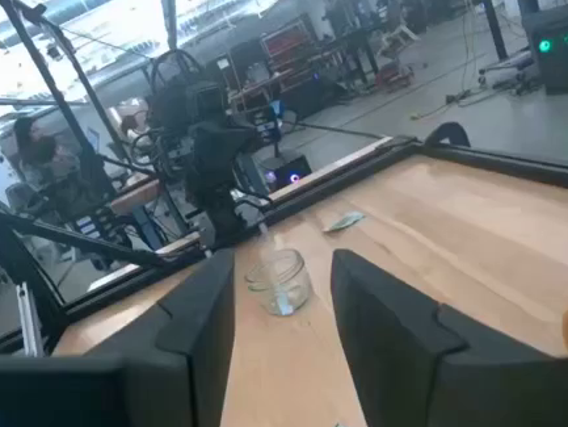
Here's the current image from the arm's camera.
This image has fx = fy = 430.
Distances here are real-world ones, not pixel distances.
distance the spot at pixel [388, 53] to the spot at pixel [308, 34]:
3.0 ft.
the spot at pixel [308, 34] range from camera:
15.1 ft.
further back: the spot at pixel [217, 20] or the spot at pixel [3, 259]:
The spot at pixel [217, 20].
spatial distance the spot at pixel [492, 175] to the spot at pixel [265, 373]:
1.3 ft.
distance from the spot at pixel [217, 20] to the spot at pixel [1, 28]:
6.8 ft.
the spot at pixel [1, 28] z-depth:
11.8 ft.
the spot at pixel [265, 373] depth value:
1.3 ft.
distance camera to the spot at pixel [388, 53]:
15.5 ft.
